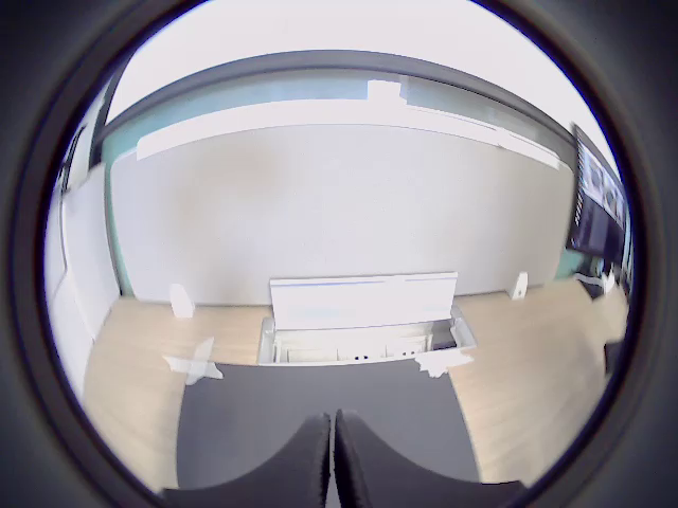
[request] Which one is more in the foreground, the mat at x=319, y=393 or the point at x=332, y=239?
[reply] mat at x=319, y=393
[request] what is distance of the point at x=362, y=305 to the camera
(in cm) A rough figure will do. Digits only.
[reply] 49
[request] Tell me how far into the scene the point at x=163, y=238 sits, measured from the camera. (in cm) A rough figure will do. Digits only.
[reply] 42
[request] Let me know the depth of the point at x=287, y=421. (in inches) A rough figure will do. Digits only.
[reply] 13
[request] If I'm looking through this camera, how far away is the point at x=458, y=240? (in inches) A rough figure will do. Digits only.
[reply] 18
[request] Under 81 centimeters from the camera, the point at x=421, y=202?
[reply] Yes
